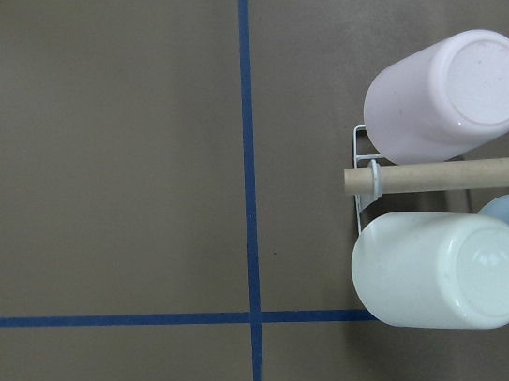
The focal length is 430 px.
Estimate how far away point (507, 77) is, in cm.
22.2
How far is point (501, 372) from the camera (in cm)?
35.5
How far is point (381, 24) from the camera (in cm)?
38.8
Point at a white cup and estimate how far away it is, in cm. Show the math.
Position in the image: (429, 270)
Opposite edges: (441, 213), (441, 328)
Size in pixels = 328 - 213 = 115 px
Actual size: about 6.1 cm
Depth = focal length * actual size / size in pixels = 430 * 6.1 / 115 = 22.8 cm
